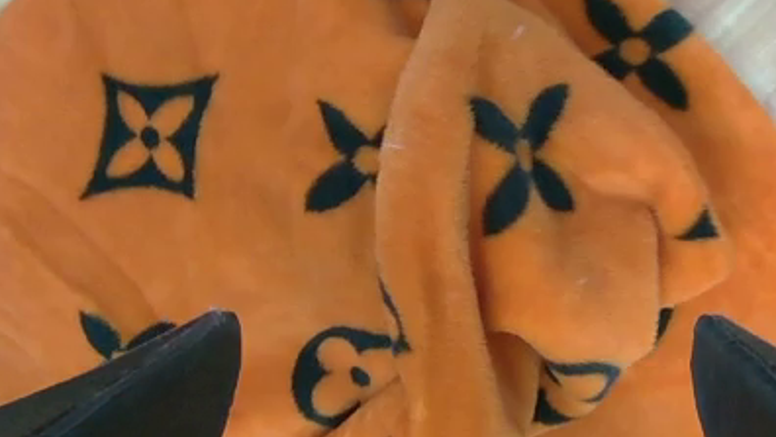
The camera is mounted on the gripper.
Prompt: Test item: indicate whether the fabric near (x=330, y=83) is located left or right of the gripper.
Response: Left

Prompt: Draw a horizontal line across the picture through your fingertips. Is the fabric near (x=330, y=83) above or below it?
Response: Above

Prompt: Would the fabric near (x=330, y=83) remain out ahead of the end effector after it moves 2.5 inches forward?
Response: Yes

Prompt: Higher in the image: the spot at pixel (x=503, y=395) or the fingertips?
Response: The fingertips

